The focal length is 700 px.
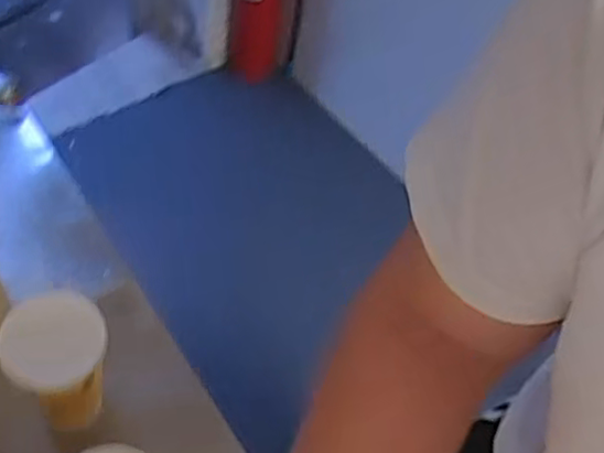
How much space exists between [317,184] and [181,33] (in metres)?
0.72

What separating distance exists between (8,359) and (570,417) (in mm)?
346

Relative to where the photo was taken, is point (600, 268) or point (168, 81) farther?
point (168, 81)

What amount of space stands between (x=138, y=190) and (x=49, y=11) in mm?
734

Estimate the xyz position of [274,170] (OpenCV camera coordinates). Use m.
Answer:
(-0.102, -0.184, 2.346)

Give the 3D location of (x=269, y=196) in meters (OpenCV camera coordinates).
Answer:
(-0.122, -0.100, 2.403)

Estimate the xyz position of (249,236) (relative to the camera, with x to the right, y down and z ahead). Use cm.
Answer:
(-19.5, 3.6, 247.6)

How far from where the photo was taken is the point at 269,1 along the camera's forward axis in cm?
184.3

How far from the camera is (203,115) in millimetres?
2022

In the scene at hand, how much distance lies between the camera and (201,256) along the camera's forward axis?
243.8 centimetres

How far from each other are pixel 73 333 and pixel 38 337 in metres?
0.03

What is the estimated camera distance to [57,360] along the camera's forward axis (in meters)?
0.48

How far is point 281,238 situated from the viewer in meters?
2.54

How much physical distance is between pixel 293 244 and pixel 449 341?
2168 millimetres

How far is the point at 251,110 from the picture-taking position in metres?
2.11

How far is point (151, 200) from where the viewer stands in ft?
7.19

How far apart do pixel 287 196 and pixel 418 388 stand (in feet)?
6.72

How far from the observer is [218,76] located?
6.638ft

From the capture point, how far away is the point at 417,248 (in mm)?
412
